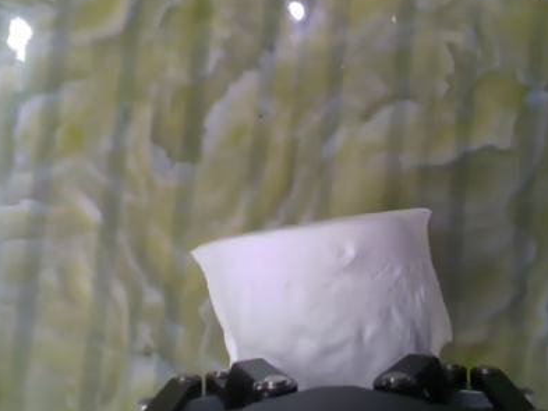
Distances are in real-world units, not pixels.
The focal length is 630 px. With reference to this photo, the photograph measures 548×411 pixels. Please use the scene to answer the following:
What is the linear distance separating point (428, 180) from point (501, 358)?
4.43 inches

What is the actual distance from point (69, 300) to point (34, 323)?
23 millimetres

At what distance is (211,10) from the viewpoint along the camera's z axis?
375 millimetres

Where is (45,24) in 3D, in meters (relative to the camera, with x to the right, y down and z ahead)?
(-0.130, -0.104, 0.379)

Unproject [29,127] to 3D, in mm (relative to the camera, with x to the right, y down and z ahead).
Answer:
(-138, -45, 378)

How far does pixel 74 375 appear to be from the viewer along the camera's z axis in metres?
0.37

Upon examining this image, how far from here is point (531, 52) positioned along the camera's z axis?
0.36 meters

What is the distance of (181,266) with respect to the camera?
370 millimetres

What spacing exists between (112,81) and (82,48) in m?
0.03

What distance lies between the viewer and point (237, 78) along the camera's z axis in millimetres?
373

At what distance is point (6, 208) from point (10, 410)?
112 millimetres

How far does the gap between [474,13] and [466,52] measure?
0.02 meters

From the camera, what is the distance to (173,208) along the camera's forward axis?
14.64 inches

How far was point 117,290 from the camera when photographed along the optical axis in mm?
372

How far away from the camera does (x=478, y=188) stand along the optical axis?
363 millimetres

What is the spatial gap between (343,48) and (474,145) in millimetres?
97

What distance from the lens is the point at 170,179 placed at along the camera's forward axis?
373 millimetres

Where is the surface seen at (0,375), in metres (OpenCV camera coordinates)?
(-0.150, 0.094, 0.374)
